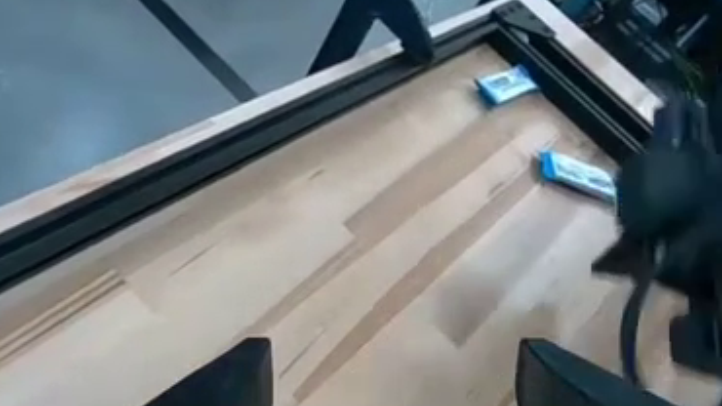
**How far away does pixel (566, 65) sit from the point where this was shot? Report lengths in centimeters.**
Roughly 68.9cm from the viewpoint.

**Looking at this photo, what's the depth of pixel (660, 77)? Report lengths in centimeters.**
It's about 250.1cm away.

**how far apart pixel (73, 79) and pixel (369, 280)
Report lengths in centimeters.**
About 139.9cm.

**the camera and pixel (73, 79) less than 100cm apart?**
No.

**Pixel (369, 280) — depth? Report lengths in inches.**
16.1in.

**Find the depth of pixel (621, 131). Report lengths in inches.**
Roughly 25.5in from the viewpoint.

